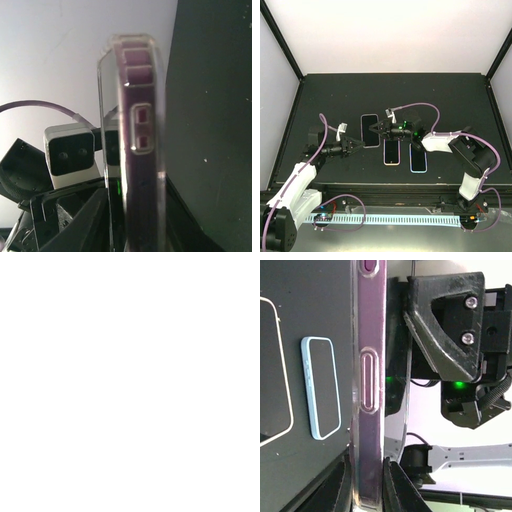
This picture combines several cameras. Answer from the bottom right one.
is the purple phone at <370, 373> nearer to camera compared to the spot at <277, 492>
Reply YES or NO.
YES.
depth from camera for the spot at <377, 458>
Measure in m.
0.083 m.
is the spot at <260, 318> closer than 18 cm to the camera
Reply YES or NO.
NO.
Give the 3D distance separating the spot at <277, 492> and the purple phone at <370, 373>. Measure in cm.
25.7 cm.
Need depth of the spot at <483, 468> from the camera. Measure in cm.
44.5 cm.
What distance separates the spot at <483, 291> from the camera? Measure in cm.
14.9 cm.
